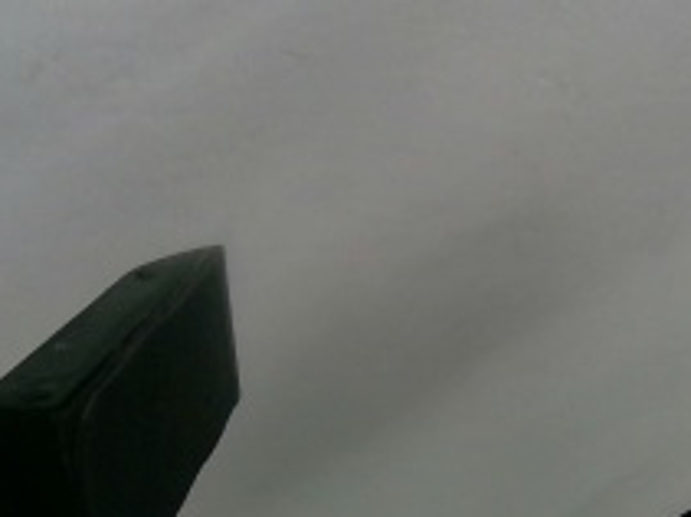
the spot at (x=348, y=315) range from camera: 164 mm
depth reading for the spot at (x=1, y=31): 164 mm
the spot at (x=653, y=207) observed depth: 156 mm
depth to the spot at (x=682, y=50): 152 mm
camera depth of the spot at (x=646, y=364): 160 mm
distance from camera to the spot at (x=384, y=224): 162 mm
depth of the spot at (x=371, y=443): 167 mm
